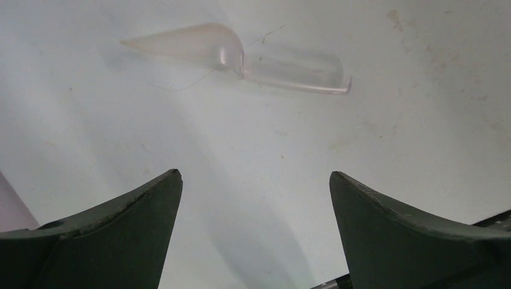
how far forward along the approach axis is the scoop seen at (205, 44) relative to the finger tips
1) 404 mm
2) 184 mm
2)

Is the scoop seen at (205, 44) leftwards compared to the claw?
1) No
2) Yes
2)

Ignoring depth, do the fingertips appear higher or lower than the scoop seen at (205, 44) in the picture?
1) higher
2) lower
2)

